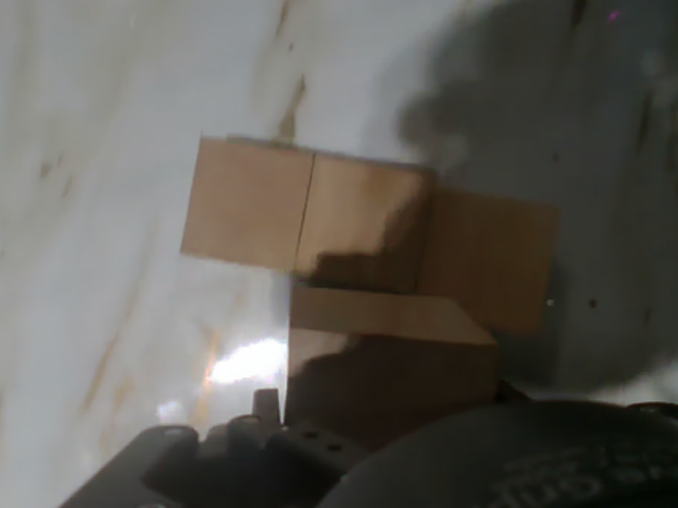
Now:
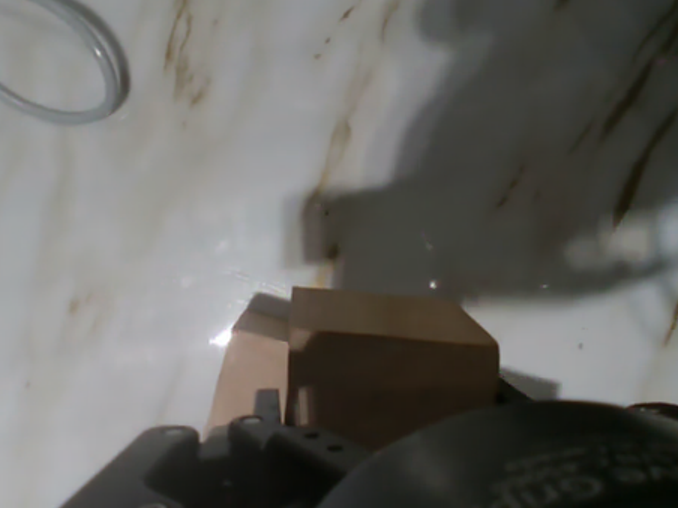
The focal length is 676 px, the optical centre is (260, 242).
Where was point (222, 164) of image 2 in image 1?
[184, 12]
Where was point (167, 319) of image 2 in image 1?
[140, 175]
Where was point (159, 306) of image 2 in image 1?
[132, 162]
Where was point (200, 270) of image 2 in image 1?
[170, 121]
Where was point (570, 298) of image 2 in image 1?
[542, 110]
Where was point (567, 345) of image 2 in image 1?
[544, 157]
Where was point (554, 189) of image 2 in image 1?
[514, 3]
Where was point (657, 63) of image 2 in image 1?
out of view
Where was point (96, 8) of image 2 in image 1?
out of view
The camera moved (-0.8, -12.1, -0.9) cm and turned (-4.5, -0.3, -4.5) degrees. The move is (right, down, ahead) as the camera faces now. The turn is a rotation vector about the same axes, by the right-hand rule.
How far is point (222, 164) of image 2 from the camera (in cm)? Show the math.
Match in image 1: (184, 12)
Lens distortion: small
With the camera's turn undone = (184, 12) rotated by (4.5, 0.3, 4.5) degrees = (206, -54)
Disparity in y = -54 - 164 = -218 px
Pixels from centre = -54 - 242 = -296 px
Depth = (focal length × move down - pixels from centre × move ahead) / disparity = (676 × (-12.1) - (-296) × (-0.9)) / (-218) = (-8179.6 - 266.4) / (-218) = -8446 / (-218) = 38.7 cm
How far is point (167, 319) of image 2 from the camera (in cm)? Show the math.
Match in image 1: (140, 175)
Lens distortion: small
With the camera's turn undone = (140, 175) rotated by (4.5, 0.3, 4.5) degrees = (150, 112)
Disparity in y = 112 - 319 = -207 px
Pixels from centre = 112 - 242 = -130 px
Depth = (focal length × move down - pixels from centre × move ahead) / disparity = (676 × (-12.1) - (-130) × (-0.9)) / (-207) = (-8179.6 - 117) / (-207) = -8296.6 / (-207) = 40.1 cm
